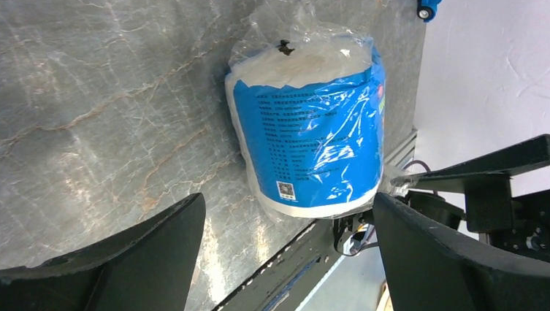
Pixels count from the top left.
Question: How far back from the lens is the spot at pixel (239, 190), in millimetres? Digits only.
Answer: 289

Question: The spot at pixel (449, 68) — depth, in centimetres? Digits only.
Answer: 64.4

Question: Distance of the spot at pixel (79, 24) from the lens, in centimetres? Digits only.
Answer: 16.4

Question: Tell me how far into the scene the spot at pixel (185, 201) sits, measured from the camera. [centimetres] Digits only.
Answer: 12.9

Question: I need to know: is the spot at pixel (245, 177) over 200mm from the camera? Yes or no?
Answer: Yes

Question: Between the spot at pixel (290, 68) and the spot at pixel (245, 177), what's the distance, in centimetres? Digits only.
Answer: 12.7

